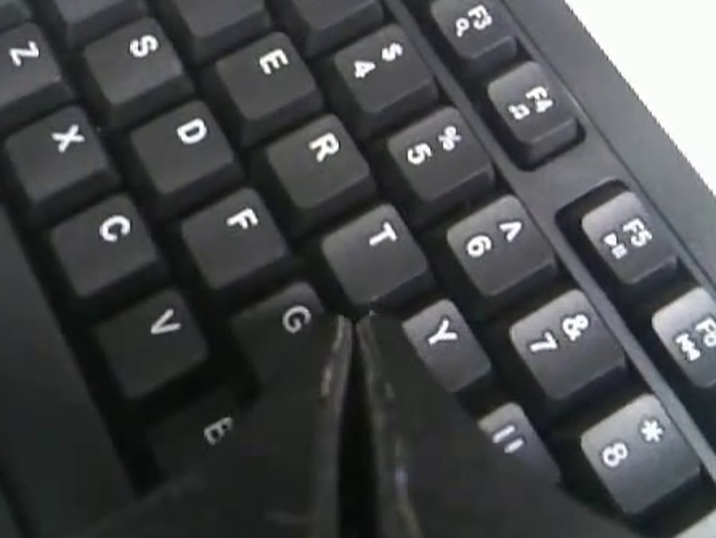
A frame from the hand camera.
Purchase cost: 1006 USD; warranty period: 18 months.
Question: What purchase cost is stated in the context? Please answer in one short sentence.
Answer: The stated purchase cost is 1006 USD.

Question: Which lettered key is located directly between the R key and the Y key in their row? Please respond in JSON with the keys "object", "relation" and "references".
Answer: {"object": "T key", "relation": "between", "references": ["R key", "Y key"]}

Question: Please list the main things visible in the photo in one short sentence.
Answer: The photo shows a black keyboard, a dark two-fingered gripper and part of a white surface.

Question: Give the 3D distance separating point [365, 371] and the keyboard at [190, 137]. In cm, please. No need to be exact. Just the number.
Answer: 6

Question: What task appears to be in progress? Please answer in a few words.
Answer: Possibly pressing keyboard keys.

